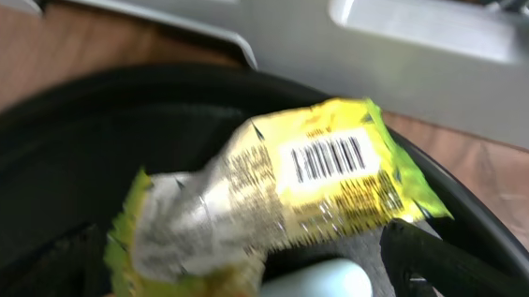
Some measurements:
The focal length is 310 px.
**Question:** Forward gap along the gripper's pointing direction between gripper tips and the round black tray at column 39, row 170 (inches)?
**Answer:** Looks like 2.9 inches.

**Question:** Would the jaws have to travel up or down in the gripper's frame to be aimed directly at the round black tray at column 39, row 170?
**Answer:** Go down.

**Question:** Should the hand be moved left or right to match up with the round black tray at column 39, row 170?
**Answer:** left

